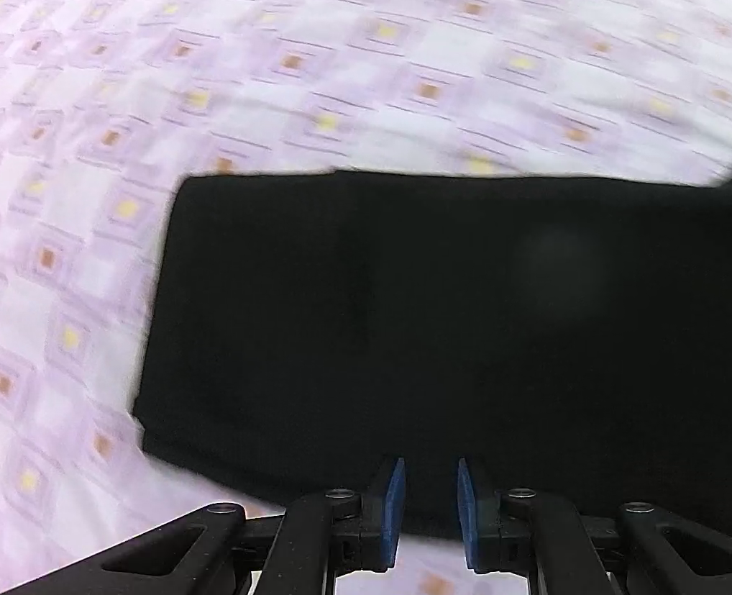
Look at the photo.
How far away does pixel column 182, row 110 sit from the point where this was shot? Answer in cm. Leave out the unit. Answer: 30.6
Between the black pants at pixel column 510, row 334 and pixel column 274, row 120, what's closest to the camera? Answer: black pants at pixel column 510, row 334
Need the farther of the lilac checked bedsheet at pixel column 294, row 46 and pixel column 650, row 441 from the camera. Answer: lilac checked bedsheet at pixel column 294, row 46
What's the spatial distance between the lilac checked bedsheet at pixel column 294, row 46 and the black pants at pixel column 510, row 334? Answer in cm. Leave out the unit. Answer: 22.9
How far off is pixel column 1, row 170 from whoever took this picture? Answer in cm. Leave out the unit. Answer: 31.1
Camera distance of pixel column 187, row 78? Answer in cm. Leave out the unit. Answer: 31.7
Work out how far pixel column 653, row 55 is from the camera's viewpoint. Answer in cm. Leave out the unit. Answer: 29.4
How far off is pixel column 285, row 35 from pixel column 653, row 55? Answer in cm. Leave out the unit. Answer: 24.0
